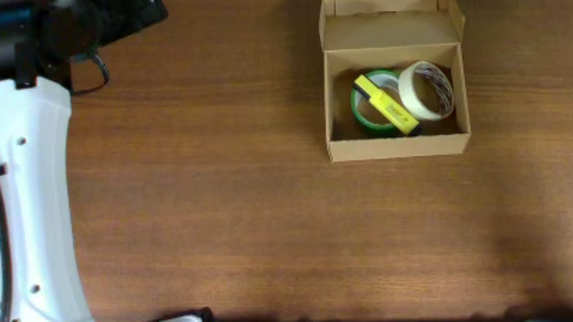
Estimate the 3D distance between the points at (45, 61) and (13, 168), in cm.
7.5
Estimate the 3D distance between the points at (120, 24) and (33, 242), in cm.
26.4
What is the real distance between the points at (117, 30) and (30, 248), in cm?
26.5
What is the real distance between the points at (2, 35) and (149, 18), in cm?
20.9
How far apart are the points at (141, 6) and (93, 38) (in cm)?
7.5
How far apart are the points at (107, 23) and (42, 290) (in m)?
0.281
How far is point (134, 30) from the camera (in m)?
0.614
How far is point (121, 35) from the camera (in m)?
0.613
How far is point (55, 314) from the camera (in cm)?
38.7
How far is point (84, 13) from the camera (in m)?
0.546
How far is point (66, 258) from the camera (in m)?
0.423
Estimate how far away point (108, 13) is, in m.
0.608
